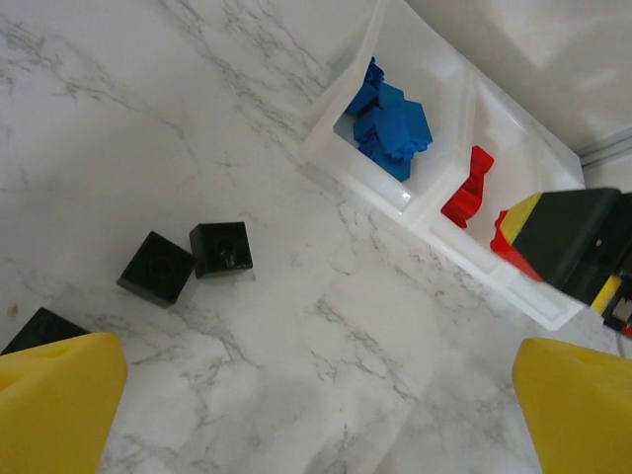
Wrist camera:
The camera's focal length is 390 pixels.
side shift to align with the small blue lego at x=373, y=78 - 5 cm to the right
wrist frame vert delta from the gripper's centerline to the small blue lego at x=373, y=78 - 2 cm up
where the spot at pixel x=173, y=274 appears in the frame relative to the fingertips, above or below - above
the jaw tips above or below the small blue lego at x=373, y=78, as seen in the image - below
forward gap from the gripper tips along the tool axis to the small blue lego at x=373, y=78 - 31 cm
